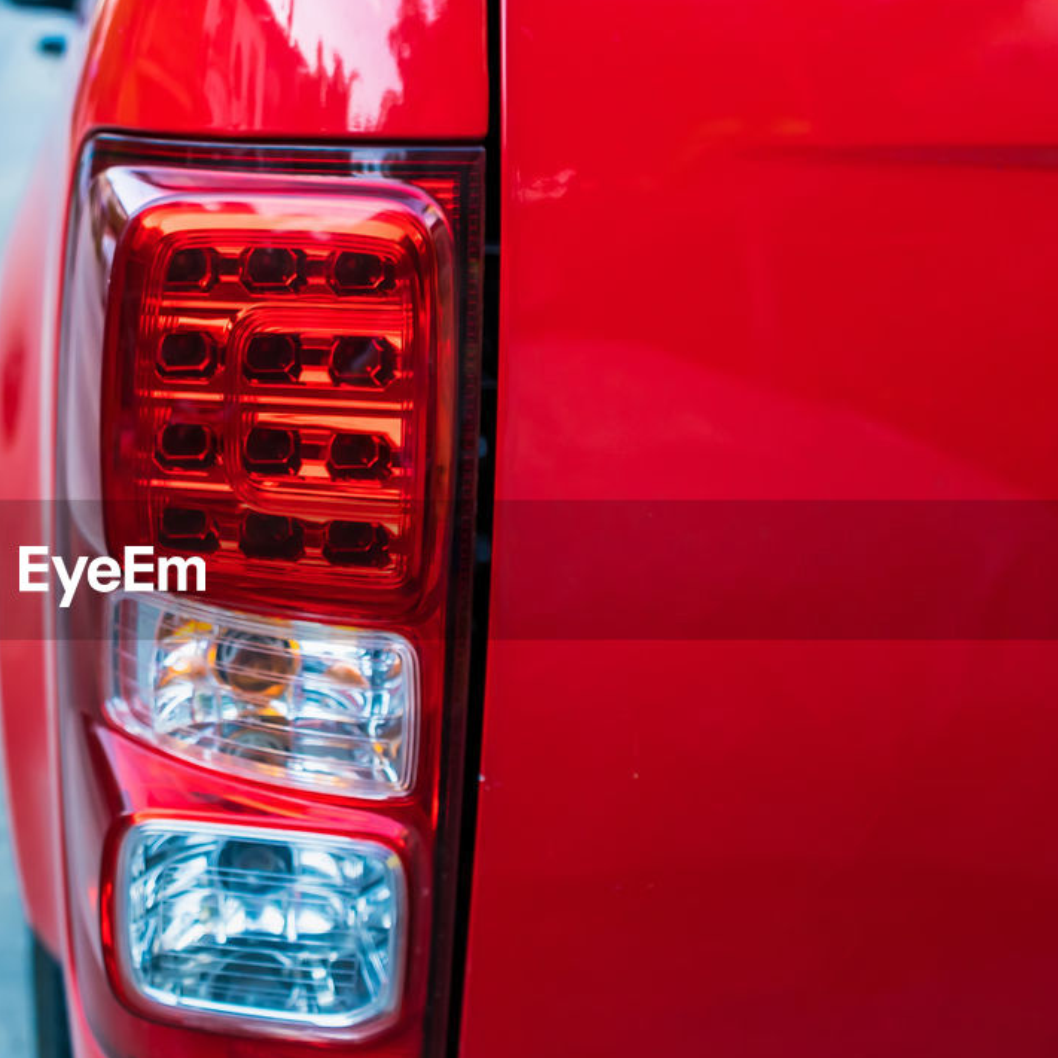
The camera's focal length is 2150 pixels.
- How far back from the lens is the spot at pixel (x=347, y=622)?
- Roughly 932 mm.
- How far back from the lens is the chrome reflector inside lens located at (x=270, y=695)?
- Roughly 951 mm.
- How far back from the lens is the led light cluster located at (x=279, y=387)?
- Roughly 912 mm.
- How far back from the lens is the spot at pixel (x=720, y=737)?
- Roughly 916 mm.
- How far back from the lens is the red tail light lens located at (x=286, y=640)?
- Roughly 943 mm.
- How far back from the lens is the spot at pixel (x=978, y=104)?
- Roughly 863 mm.
